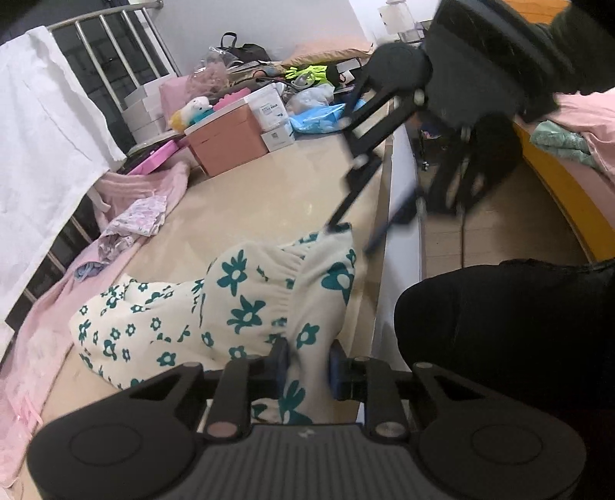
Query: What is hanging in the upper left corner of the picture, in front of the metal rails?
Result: A white cloth
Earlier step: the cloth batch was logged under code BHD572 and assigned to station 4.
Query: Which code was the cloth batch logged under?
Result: BHD572
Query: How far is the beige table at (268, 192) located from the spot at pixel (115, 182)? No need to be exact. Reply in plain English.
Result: Around 56 centimetres, point to point.
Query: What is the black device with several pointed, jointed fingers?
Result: It is a robotic gripper.
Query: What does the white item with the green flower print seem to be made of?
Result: Fabric
